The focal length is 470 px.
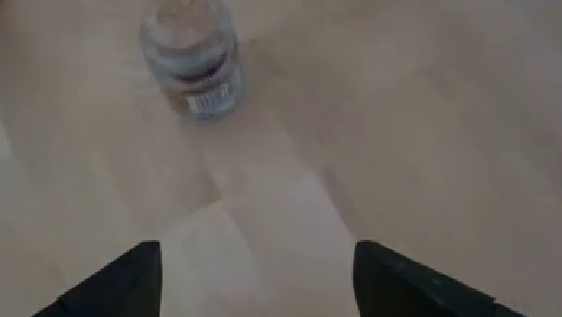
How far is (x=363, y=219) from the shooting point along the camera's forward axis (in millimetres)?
223

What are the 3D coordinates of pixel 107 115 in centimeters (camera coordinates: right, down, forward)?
(-9.3, -2.3, 24.2)

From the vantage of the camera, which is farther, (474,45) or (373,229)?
(474,45)

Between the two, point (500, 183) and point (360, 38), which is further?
point (360, 38)

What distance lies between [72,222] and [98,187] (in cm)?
2.2

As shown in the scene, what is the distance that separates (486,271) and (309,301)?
0.077m

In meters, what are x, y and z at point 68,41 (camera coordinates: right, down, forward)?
(-0.122, -0.068, 0.257)

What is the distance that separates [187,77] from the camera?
0.197 metres

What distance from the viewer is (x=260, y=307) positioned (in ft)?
0.687

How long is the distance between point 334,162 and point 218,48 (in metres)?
0.079

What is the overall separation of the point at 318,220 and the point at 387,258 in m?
0.127

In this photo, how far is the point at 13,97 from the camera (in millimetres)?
246

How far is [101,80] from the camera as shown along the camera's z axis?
24.9cm

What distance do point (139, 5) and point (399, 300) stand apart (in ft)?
0.770

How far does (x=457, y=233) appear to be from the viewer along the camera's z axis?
0.723ft

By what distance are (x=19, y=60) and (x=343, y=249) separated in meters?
0.207

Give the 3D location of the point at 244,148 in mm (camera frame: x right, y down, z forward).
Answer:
(-19, -5, 235)

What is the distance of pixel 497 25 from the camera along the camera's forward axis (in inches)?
10.06

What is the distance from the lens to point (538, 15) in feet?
0.844

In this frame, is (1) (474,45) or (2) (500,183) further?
(1) (474,45)

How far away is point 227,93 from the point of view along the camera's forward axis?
0.224 meters
